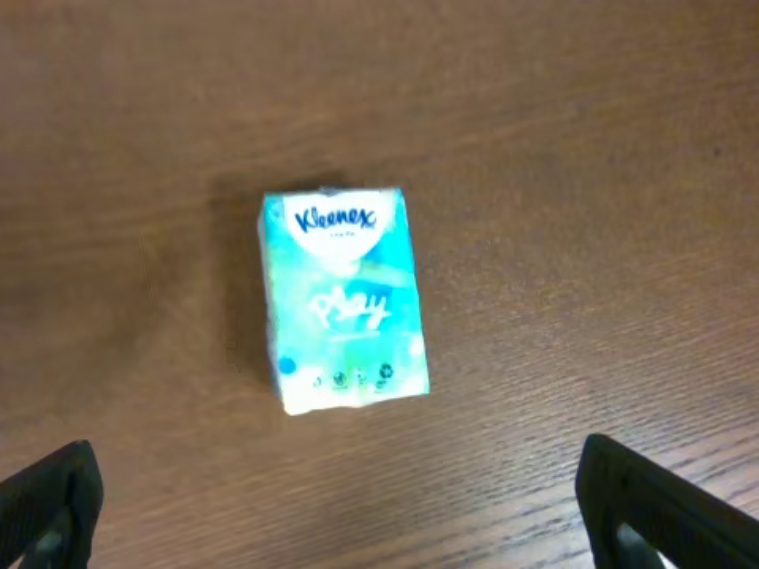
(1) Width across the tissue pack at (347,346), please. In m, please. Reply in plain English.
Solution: It's about 0.052 m across.
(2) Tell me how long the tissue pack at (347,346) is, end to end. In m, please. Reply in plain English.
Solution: Around 0.075 m long.
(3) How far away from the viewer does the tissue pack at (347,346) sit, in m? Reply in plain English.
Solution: Its depth is about 0.175 m.
